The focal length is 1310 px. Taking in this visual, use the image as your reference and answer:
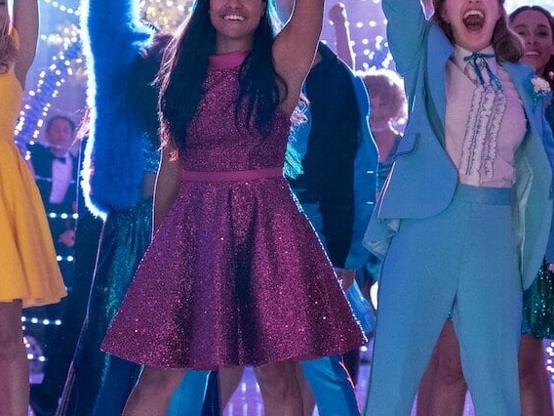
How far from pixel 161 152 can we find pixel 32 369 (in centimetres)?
384

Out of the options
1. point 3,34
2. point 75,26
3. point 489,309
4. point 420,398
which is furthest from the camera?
point 75,26

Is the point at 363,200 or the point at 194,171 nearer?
the point at 194,171

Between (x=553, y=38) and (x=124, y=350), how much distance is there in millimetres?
1937

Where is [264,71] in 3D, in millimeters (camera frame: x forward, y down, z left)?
(3739, -389, 35)

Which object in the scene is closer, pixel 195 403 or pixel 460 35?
pixel 460 35

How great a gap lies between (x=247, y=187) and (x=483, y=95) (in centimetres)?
71

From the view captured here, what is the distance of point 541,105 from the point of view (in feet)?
12.2

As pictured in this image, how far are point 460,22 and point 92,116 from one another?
1.71 meters

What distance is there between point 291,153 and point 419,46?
28.6 inches

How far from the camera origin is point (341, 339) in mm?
3648

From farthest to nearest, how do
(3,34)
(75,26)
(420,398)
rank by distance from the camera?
1. (75,26)
2. (420,398)
3. (3,34)

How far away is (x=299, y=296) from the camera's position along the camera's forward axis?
3598mm

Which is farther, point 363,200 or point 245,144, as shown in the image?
point 363,200

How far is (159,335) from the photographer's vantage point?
359 centimetres

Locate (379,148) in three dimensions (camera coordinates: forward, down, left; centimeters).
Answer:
(677, -31, -53)

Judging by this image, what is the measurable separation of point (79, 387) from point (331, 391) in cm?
97

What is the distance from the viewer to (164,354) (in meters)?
3.58

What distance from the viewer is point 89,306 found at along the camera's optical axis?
488 centimetres

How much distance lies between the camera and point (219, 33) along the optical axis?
3.82 meters

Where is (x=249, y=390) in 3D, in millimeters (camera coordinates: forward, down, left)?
(7813, 1073, 163)

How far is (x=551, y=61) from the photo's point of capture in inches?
179

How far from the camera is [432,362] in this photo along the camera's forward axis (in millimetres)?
4955
